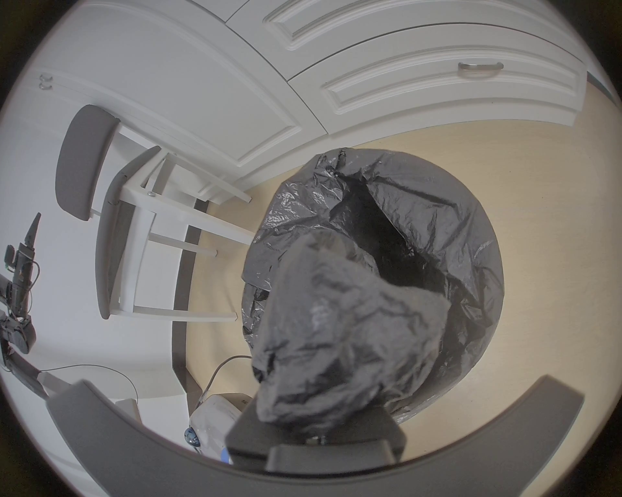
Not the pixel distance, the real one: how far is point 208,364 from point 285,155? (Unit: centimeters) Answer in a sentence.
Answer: Measured in 3D, the distance from point 208,364 to point 285,155 is 98.0 cm.
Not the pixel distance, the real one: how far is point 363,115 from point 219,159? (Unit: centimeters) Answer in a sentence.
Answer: Measured in 3D, the distance from point 363,115 to point 219,159 is 50.1 cm.
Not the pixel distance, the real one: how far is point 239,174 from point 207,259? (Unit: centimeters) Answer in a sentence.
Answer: Measured in 3D, the distance from point 239,174 to point 207,259 is 50.5 cm.
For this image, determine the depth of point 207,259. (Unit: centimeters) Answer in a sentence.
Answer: Point 207,259 appears at a camera distance of 83.3 cm.
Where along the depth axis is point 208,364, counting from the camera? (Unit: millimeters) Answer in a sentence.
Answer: The distance between the lens and point 208,364 is 639 mm.
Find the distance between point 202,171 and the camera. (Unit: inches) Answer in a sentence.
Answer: Point 202,171 appears at a camera distance of 20.2 in.
